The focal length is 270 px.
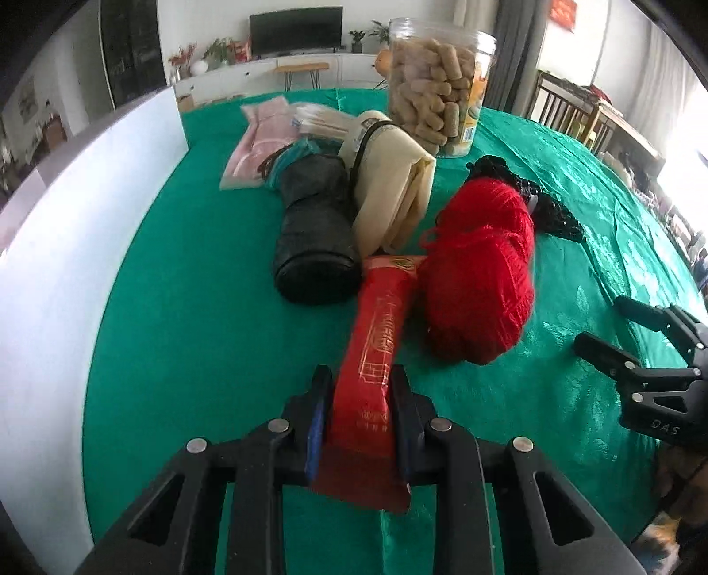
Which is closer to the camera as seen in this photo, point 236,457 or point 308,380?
point 236,457

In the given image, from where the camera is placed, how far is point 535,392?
0.12 metres

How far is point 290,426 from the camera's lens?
0.255ft

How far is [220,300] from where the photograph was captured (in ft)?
0.48

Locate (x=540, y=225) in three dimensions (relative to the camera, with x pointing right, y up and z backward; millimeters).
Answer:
(143, 62, -173)

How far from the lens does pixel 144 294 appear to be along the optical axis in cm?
14.6

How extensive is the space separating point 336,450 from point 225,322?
0.10 m

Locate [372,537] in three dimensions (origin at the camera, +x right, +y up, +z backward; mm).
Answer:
(6, -101, -87)

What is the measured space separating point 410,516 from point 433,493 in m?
0.01

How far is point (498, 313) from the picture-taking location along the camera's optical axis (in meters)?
0.10

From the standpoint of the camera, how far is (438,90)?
0.637ft

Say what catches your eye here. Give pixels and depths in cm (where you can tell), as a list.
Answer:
- red packet (381, 337): 11.0 cm
- white board (58, 248)
- cream rolled cloth (390, 186): 13.0 cm
- pink packet (257, 142): 22.5 cm
- black pouch (317, 235): 13.0 cm

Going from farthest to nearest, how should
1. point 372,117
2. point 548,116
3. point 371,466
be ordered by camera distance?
point 548,116 > point 372,117 > point 371,466

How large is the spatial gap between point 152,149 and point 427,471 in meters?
0.33

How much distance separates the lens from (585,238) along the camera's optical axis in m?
0.21

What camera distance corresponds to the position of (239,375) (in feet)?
0.41

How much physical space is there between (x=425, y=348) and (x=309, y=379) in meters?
0.06

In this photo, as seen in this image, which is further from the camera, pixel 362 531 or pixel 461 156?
pixel 461 156
